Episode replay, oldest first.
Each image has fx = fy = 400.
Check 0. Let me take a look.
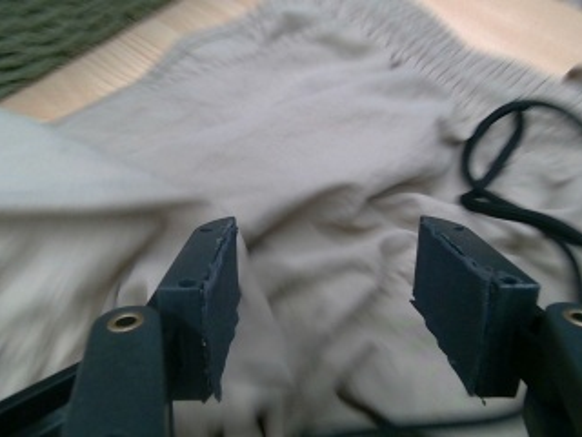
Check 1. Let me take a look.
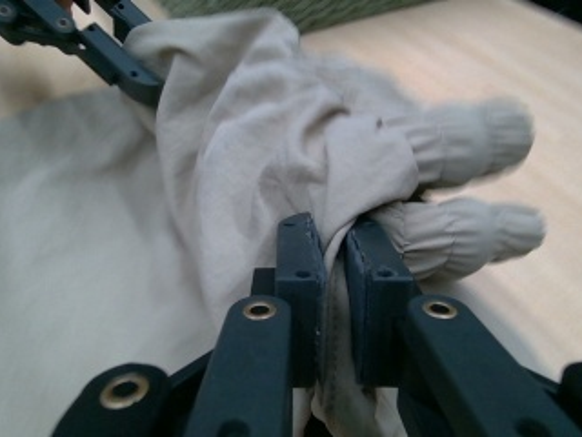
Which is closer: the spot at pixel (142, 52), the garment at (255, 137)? The garment at (255, 137) is nearer the lens.
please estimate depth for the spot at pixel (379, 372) The depth is 7.9 cm.
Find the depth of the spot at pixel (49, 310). Maybe 18.6 cm.
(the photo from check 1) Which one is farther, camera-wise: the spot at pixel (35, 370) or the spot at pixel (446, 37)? That's the spot at pixel (446, 37).
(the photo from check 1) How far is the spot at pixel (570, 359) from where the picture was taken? It's roughly 17.9 cm from the lens.
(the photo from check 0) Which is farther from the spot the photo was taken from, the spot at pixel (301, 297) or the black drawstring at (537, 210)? The black drawstring at (537, 210), it's more distant.
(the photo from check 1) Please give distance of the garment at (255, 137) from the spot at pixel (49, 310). Looks like 13.1 cm.
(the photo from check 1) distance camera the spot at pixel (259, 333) Its depth is about 6.3 cm.
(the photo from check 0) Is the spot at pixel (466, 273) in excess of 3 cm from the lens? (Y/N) Y.
